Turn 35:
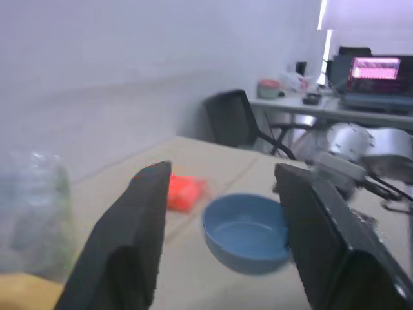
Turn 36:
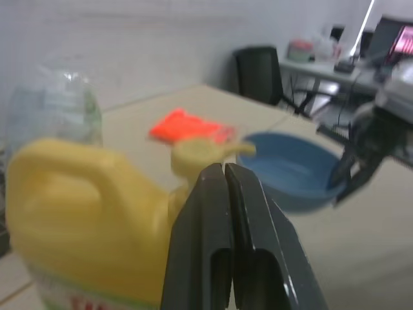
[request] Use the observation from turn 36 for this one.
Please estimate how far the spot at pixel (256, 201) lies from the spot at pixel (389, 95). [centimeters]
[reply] My estimate is 24.2 centimeters.
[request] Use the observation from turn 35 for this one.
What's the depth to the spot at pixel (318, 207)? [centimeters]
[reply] That's 6.7 centimeters.
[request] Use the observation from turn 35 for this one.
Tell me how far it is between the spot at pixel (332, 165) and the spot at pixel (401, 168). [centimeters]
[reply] The distance is about 9.7 centimeters.
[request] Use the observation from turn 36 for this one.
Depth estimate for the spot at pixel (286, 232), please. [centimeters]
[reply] Roughly 6.4 centimeters.
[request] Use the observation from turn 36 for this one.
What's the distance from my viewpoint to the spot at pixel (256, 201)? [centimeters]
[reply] The camera is 6.8 centimeters from the spot at pixel (256, 201).
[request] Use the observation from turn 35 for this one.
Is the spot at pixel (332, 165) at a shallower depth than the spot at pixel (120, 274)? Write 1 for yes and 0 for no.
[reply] 0
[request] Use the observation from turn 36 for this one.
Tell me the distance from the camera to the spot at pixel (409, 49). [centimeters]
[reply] About 105.8 centimeters.
